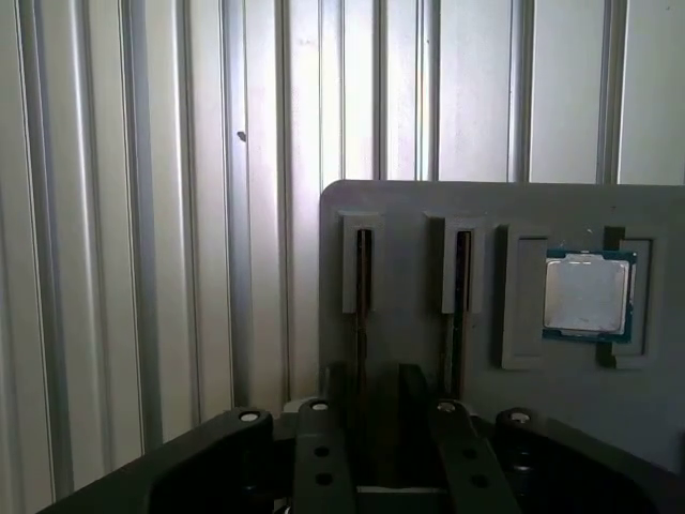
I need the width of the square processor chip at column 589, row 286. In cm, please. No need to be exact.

Around 3 centimeters, I'd say.

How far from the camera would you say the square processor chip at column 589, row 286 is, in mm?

I'd say 168 millimeters.

